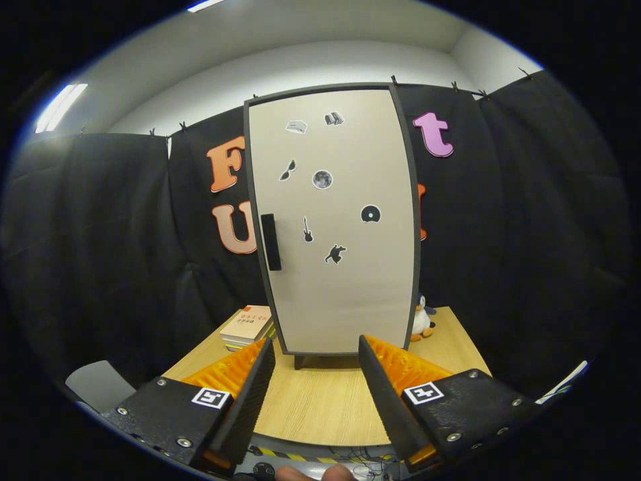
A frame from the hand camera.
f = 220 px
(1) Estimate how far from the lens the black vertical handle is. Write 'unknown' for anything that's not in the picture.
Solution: 42.4 centimetres
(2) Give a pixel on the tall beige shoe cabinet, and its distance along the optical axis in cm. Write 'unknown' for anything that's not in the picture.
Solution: [337, 220], 40.8 centimetres
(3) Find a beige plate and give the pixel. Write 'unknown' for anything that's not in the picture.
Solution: unknown
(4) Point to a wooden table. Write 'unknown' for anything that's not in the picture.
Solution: [320, 401]
